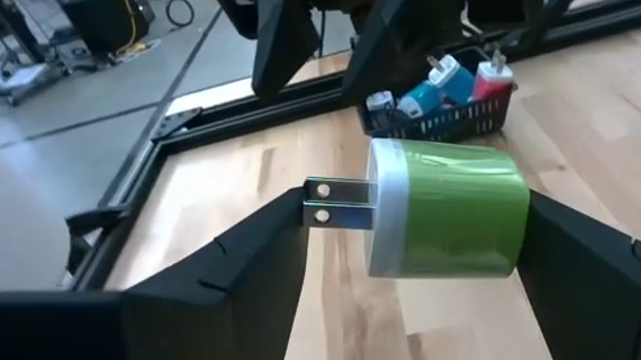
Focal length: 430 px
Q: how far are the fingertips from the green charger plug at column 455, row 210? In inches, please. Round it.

Estimated at 1 inch.

